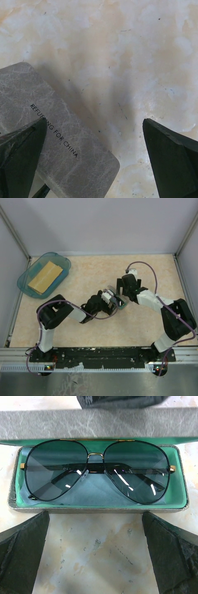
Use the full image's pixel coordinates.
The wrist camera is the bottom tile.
Question: How far ahead, along the approach direction, is the case seen at (x=97, y=423) from the gripper fingers?
Answer: 0.013 m

